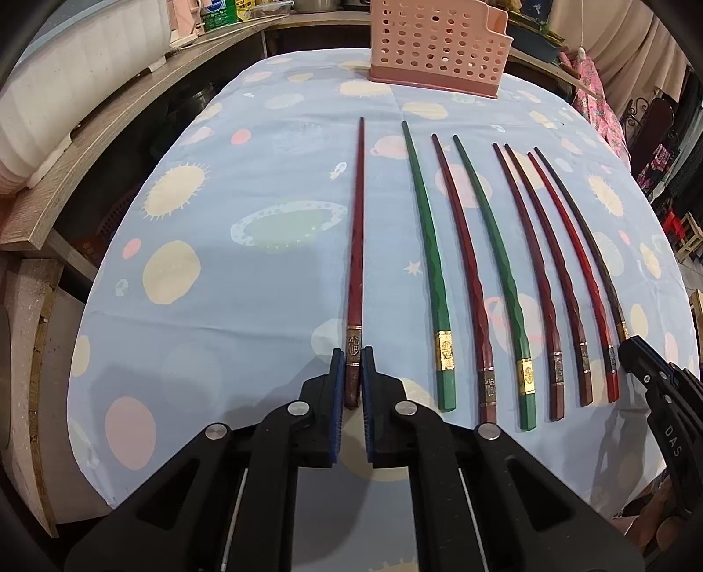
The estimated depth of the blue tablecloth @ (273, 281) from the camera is 5.8 in.
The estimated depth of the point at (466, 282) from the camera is 5.8 in.
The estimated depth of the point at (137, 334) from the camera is 5.1 in.
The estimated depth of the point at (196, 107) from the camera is 17.7 in.
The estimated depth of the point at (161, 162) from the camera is 8.3 in.
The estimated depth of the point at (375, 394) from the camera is 3.3 in.
